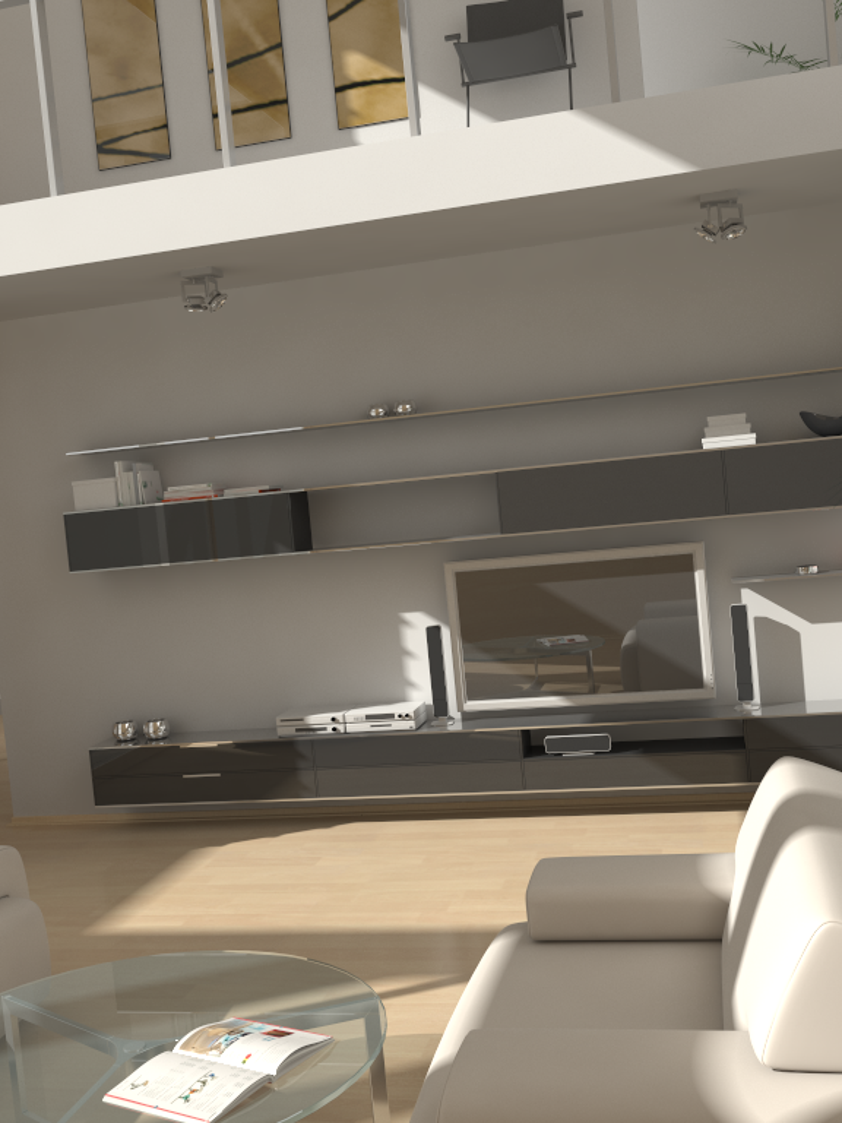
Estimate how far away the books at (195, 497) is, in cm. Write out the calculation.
Opposite edges: (164, 498), (220, 497)
Real size ≈ 28.0 cm
Size in the image = √((220 - 164)² + (498 - 497)²) = 56 px
Focal length ≈ 1300 px
Distance from the camera = focal length · real size / size in the image = 1300 · 28.0 / 56 = 650.0 cm
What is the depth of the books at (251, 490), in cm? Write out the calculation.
Opposite edges: (222, 493), (280, 487)
Real size ≈ 28.5 cm
Size in the image = √((280 - 222)² + (493 - 487)²) = 58 px
Distance from the camera = focal length · real size / size in the image = 1300 · 28.5 / 58 = 638.8 cm
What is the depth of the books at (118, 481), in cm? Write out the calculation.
Opposite edges: (119, 461), (117, 506)
Real size ≈ 23.1 cm
Size in the image = √((119 - 117)² + (506 - 461)²) = 45 px
Distance from the camera = focal length · real size / size in the image = 1300 · 23.1 / 45 = 667.3 cm
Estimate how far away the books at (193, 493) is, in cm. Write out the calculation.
Opposite edges: (164, 494), (222, 491)
Real size ≈ 29.1 cm
Size in the image = √((222 - 164)² + (494 - 491)²) = 58 px
Distance from the camera = focal length · real size / size in the image = 1300 · 29.1 / 58 = 652.2 cm
